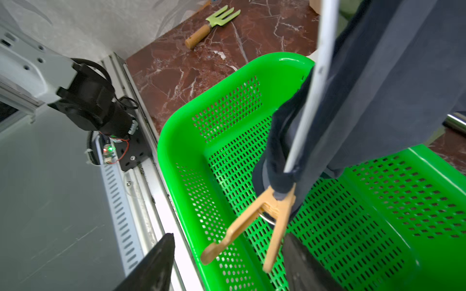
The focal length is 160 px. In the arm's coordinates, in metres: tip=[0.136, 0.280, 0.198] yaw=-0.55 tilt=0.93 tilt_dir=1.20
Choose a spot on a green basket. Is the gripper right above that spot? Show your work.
Green basket: at (379, 222)
Where the gripper would land: (233, 238)
Error right in the image ≈ 0.175 m
Error up in the image ≈ 0.016 m
Image right, in the arm's axes = (cos(yaw), sin(yaw)) = (cos(-0.55), sin(-0.55)) = (0.853, -0.523)
Image up, in the arm's axes = (-sin(yaw), cos(yaw)) = (0.523, 0.853)
Move = error right · image right + error up · image up = 0.175 · (0.853, -0.523) + 0.016 · (0.523, 0.853) = (0.158, -0.078) m
Goal = tip + move = (0.136, 0.280) + (0.158, -0.078) = (0.294, 0.202) m
Length of the move = √(0.158² + (-0.078)²) = 0.176 m
Lined up (within 0.02 m)? 0.176 ≥ 0.02, so no
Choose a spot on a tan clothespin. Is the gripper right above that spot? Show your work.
Tan clothespin: at (266, 203)
Where the gripper would land: (233, 238)
Error right in the image ≈ 0.023 m
Error up in the image ≈ 0.020 m
Image right, in the arm's axes = (cos(yaw), sin(yaw)) = (cos(-0.55), sin(-0.55)) = (0.853, -0.523)
Image up, in the arm's axes = (-sin(yaw), cos(yaw)) = (0.523, 0.853)
Move = error right · image right + error up · image up = 0.023 · (0.853, -0.523) + 0.020 · (0.523, 0.853) = (0.030, 0.005) m
Goal = tip + move = (0.136, 0.280) + (0.030, 0.005) = (0.166, 0.285) m
Length of the move = √(0.030² + 0.005²) = 0.030 m
Lined up (within 0.02 m)? 0.030 ≥ 0.02, so no
